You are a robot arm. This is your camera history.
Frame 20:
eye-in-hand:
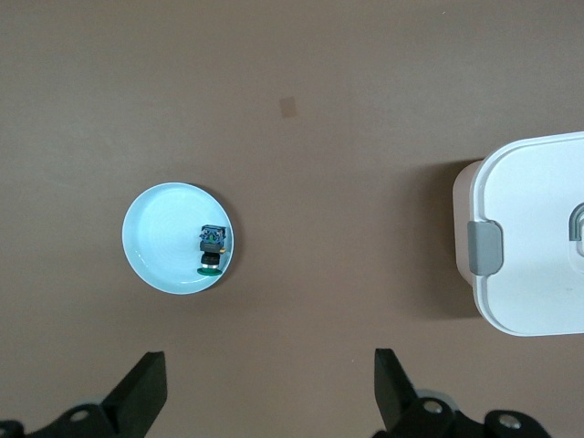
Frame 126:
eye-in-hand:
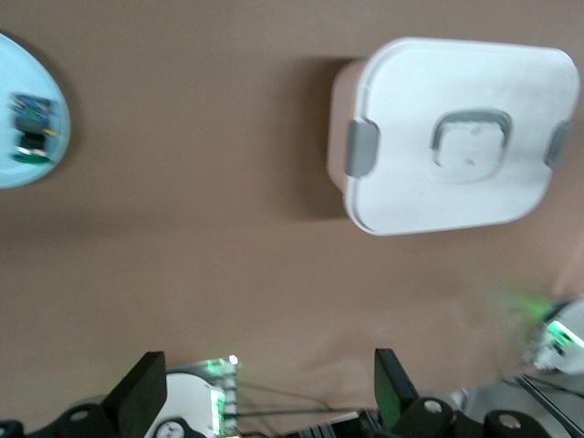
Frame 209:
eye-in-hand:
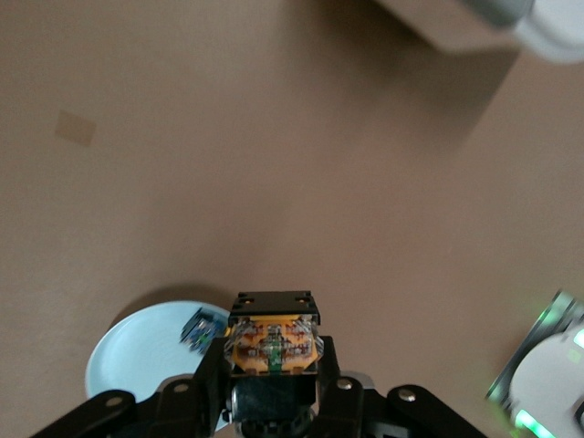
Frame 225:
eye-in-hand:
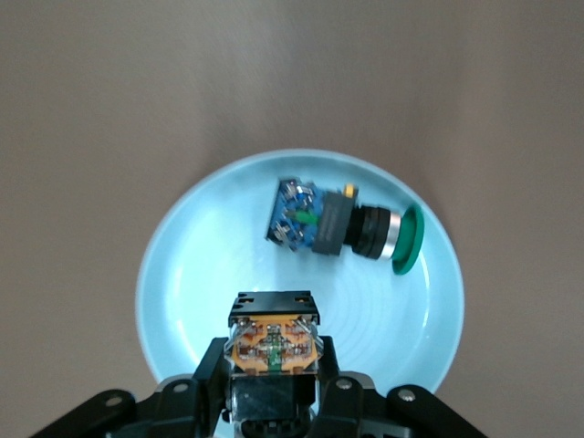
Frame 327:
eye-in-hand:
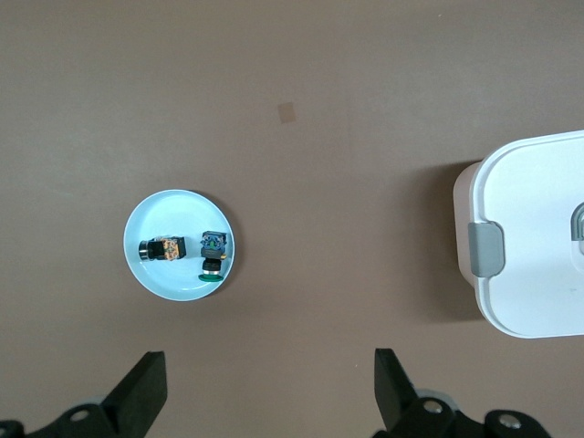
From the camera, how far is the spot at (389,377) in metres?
Judging by eye, the spot at (389,377) is 0.124 meters from the camera.
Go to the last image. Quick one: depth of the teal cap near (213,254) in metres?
Seen from the camera, the teal cap near (213,254) lies at a depth of 0.558 meters.
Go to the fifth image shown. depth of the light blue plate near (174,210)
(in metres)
The z-distance from the camera to the light blue plate near (174,210) is 0.580 meters.
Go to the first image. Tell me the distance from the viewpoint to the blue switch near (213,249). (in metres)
The blue switch near (213,249) has a depth from the camera of 0.557 meters.
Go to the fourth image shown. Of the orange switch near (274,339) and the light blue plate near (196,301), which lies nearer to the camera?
In the comparison between the orange switch near (274,339) and the light blue plate near (196,301), the closer to the camera is the orange switch.
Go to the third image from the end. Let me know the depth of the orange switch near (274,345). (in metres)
Relative to the camera, the orange switch near (274,345) sits at a depth of 0.134 meters.
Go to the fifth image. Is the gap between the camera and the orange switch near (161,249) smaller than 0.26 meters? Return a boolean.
false
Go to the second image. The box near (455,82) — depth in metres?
The box near (455,82) is at a depth of 0.405 meters.
